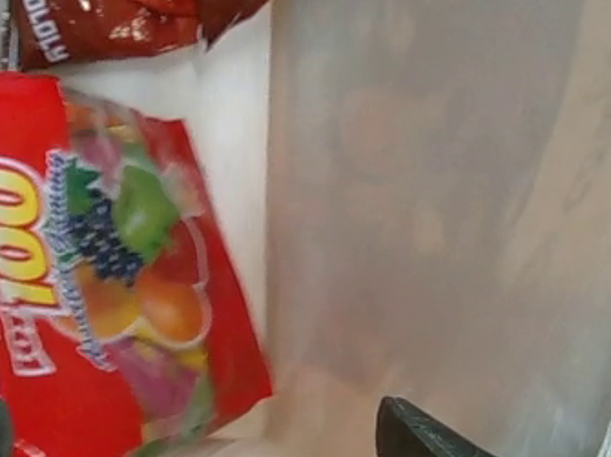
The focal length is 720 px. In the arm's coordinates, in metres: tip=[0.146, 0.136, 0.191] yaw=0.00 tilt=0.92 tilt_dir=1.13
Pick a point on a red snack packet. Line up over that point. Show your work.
Red snack packet: pixel (51, 284)
Spot straight below the gripper: (65, 371)
Gap right in the image ≈ -0.002 m
Gap up in the image ≈ 0.026 m
Image right, in the arm's axes = (cos(yaw), sin(yaw)) = (cos(0.00), sin(0.00)) = (1.000, 0.000)
Image up, in the arm's axes = (-sin(yaw), cos(yaw)) = (0.000, 1.000)
Move = gap right · image right + gap up · image up = -0.002 · (1.000, 0.000) + 0.026 · (0.000, 1.000) = (-0.002, 0.026) m
New position = tip + move = (0.146, 0.136) + (-0.002, 0.026) = (0.144, 0.162) m
Length of the move = √((-0.002)² + 0.026²) = 0.026 m
Lined up to begin with (within 0.02 m)? 0.026 ≥ 0.02, so no
